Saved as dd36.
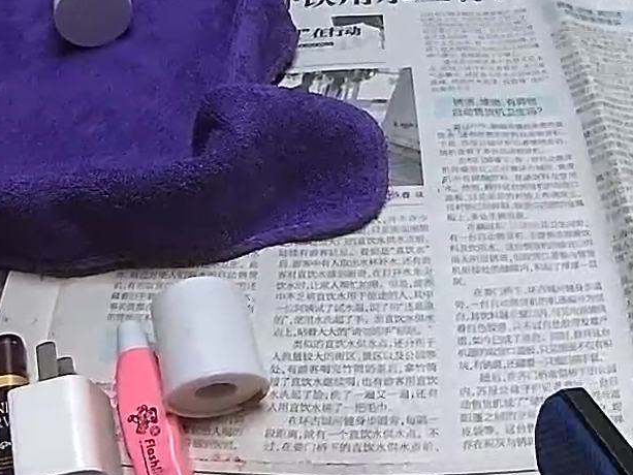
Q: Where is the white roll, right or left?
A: Left.
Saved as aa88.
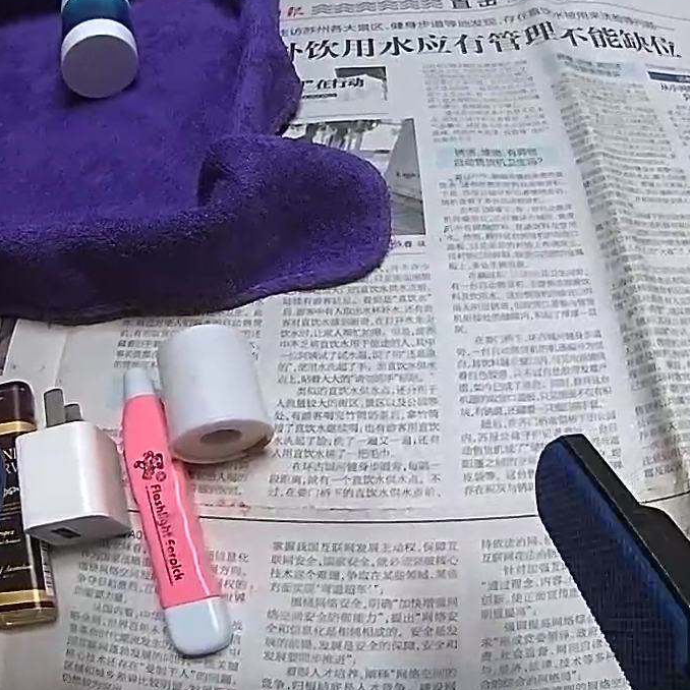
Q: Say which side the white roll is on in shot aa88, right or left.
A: Left.
